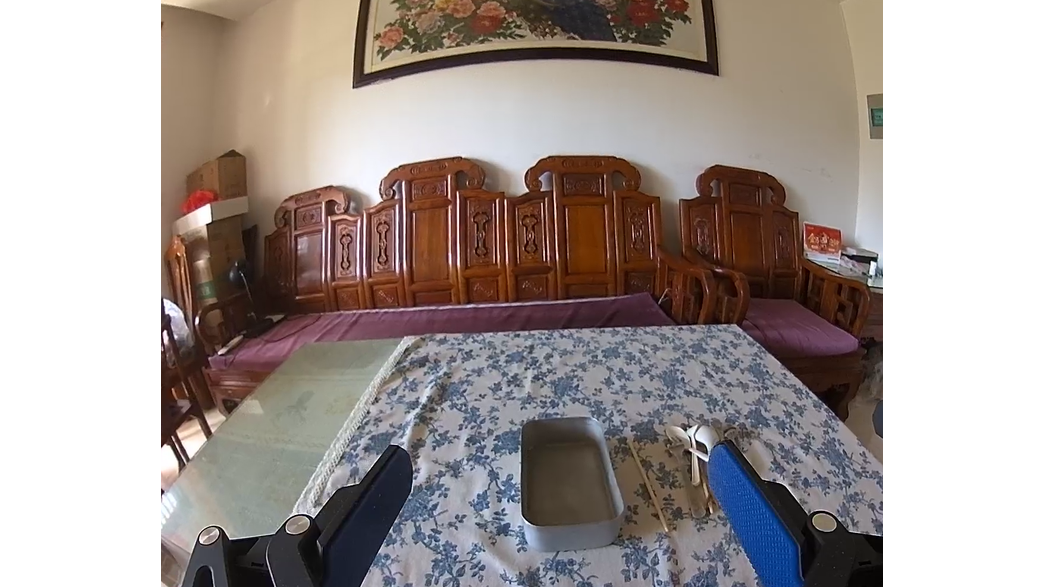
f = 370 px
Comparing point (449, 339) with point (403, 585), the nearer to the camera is point (403, 585).
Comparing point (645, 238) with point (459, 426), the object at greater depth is point (645, 238).
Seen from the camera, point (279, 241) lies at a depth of 173 cm.
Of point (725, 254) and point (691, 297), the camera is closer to point (691, 297).
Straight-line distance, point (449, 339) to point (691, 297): 83 cm.
